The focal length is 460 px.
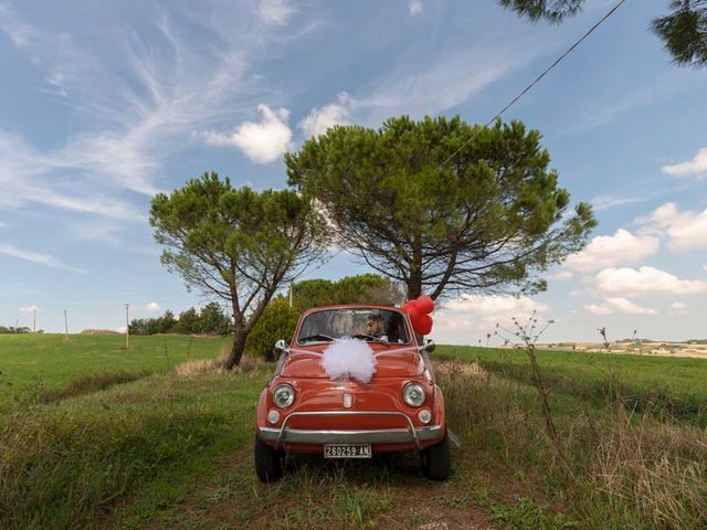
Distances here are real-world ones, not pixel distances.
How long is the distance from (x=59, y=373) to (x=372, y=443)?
19.4m

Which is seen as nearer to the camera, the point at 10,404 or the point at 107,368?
the point at 10,404

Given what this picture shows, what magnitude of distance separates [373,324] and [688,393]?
1208cm

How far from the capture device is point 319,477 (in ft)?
14.9

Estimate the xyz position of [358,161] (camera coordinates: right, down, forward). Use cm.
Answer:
(16, -341, 1510)

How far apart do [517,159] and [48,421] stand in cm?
1497

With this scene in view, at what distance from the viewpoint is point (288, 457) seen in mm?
5207

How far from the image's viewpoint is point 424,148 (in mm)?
15289

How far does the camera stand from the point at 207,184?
1836 centimetres

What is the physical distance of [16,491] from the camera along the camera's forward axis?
360 centimetres

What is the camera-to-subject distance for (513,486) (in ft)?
14.0

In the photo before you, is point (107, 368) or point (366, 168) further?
point (107, 368)

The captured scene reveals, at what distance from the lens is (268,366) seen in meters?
18.5

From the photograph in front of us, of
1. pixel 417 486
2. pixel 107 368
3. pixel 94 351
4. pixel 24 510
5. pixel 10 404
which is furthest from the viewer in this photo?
pixel 94 351

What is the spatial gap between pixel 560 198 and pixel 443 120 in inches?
218

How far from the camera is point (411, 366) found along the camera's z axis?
454 centimetres

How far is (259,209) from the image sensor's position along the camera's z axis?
57.9 feet

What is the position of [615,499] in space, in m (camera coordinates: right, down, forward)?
(2.03, 1.82, 3.54)

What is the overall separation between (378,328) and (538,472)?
224 cm

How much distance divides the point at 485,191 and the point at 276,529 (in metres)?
12.9

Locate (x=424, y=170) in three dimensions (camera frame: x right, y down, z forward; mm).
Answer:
(2285, -3030, 14656)

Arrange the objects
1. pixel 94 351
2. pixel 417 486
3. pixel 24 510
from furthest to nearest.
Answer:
pixel 94 351
pixel 417 486
pixel 24 510

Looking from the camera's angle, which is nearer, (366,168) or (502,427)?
(502,427)
